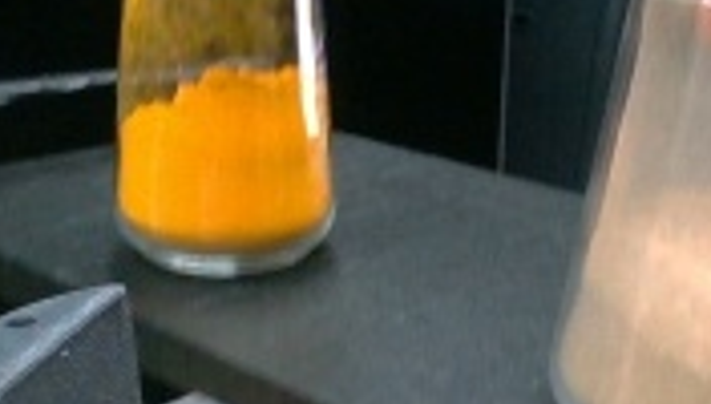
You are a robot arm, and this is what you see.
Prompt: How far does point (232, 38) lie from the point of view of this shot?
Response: It's about 23.8 cm away.

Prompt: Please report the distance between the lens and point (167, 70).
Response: The depth is 24.1 cm.

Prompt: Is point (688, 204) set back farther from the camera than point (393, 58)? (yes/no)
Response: no

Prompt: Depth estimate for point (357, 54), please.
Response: About 134.6 cm.

